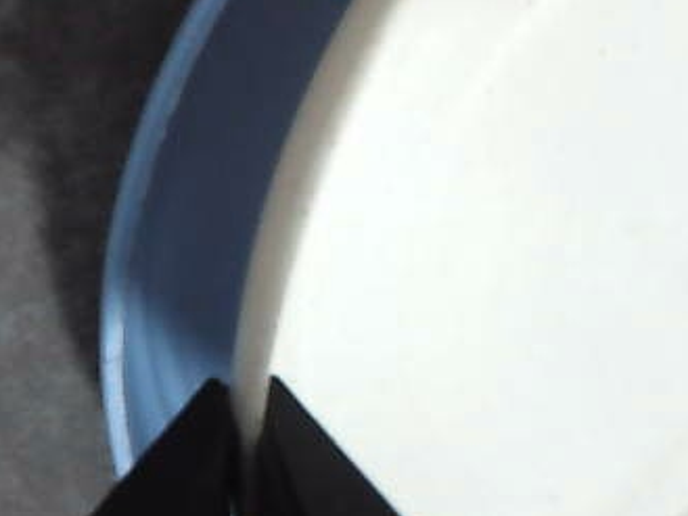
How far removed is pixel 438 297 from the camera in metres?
0.151

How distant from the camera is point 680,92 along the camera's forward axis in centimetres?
16.8

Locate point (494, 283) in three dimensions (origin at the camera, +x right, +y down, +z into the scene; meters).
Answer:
(0.024, 0.004, 0.160)

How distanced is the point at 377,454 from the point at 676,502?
10.7 cm

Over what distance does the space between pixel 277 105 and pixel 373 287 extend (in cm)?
3.9

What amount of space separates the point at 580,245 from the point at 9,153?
0.098 meters

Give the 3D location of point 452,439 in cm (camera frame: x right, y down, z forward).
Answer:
(1.8, 3.1, 16.8)

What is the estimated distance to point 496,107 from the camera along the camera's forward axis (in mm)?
141

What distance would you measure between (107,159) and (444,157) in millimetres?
58

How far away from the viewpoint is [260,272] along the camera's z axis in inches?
3.82

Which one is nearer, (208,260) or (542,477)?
(208,260)

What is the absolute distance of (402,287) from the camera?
5.65 inches

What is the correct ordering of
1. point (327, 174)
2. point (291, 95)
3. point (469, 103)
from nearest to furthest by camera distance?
point (327, 174) < point (469, 103) < point (291, 95)

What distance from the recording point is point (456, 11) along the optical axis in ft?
0.410

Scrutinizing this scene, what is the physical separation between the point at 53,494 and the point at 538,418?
3.60 inches

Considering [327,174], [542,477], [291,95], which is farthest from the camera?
[542,477]

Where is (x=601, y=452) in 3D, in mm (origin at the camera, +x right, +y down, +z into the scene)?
(52, 39, 205)

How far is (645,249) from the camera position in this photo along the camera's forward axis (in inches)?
7.27

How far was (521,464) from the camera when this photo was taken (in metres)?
0.186

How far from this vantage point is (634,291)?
189 mm

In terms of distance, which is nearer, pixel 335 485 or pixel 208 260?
pixel 335 485

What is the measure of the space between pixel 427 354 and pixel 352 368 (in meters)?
0.018

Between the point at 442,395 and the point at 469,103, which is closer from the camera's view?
the point at 469,103
